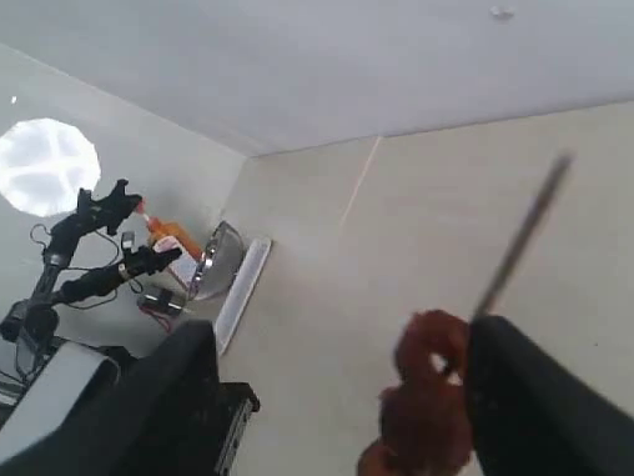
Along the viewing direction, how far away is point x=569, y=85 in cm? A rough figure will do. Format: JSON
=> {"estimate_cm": 47}
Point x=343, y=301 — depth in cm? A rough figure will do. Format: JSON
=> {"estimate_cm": 79}
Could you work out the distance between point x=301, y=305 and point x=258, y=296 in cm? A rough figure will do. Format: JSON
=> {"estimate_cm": 26}
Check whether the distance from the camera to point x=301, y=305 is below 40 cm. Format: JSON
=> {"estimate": false}
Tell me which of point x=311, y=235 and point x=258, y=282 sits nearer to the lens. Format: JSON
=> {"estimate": "point x=311, y=235"}
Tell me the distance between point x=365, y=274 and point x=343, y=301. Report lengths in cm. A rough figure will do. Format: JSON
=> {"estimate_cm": 5}
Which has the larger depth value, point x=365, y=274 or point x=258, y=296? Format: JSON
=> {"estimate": "point x=258, y=296"}
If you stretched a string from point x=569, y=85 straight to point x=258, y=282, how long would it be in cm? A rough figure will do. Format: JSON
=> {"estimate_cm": 84}
